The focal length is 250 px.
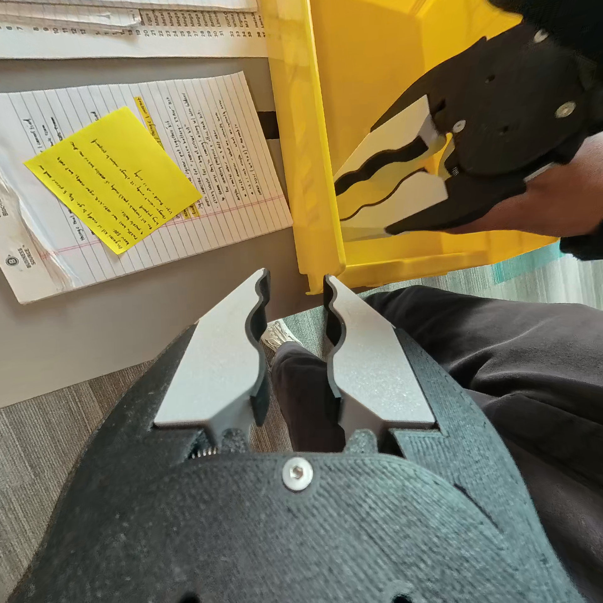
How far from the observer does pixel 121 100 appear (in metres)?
0.184

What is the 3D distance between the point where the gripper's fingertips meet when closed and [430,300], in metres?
0.334

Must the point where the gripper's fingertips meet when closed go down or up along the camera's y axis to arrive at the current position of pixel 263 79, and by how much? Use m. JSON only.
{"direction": "up", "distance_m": 0.182}

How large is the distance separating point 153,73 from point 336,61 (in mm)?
168

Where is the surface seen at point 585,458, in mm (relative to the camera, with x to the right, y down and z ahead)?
(198, 109, 176)

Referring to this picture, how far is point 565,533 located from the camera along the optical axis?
0.157 m

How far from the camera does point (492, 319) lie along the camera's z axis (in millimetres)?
321

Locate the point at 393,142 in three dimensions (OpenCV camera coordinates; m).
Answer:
(0.062, -0.107, 0.170)

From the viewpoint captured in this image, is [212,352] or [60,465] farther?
[60,465]

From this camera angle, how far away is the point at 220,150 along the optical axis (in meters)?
0.210

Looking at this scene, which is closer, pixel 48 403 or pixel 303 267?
pixel 303 267

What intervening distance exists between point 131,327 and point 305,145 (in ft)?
0.591

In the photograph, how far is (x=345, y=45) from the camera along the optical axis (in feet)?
0.818

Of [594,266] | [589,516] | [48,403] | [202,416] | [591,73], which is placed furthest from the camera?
[594,266]

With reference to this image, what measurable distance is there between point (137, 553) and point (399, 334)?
3.35 inches

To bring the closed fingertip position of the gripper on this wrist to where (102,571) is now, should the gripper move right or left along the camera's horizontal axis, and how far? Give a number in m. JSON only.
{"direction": "left", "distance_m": 0.030}

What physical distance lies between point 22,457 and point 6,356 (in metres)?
0.928

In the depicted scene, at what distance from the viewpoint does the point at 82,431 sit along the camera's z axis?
2.556 feet

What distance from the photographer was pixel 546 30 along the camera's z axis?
0.260ft

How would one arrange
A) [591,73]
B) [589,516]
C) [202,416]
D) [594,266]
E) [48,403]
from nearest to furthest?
1. [202,416]
2. [591,73]
3. [589,516]
4. [48,403]
5. [594,266]

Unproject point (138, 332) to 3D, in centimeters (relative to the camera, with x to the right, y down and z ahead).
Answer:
(-12.5, 2.3, 19.4)

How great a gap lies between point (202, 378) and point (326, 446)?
335 millimetres

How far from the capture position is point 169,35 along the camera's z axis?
0.197m

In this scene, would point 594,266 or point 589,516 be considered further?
point 594,266

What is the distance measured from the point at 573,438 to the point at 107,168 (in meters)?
0.390

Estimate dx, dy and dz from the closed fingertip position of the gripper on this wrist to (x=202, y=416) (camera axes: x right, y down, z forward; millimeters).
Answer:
(-25, 44, -88)

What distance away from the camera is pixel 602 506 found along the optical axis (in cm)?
15.9
